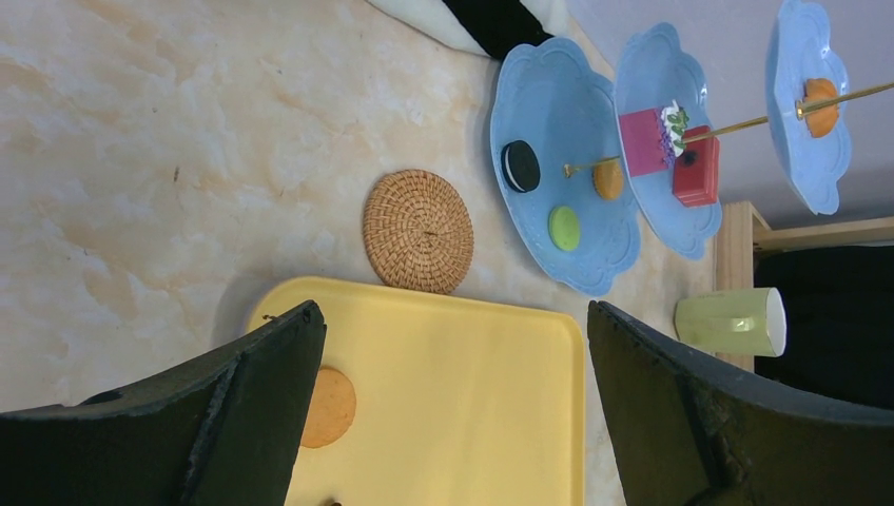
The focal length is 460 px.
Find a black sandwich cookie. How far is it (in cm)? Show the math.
Location: (519, 164)
Edge pixels: (516, 140), (524, 192)
Apparent span = sqrt((524 - 516)^2 + (192 - 140)^2) = 53 px
Real span ≈ 4.7 cm
Depth = focal length * real span / apparent span = 460 * 4.7 / 53 = 40.8 cm
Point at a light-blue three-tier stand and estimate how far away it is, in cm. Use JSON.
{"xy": [549, 95], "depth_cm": 46.2}
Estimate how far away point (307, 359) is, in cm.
13.3
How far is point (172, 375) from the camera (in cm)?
8.7
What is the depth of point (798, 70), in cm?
32.7
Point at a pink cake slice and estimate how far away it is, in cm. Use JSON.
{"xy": [644, 140], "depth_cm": 32.8}
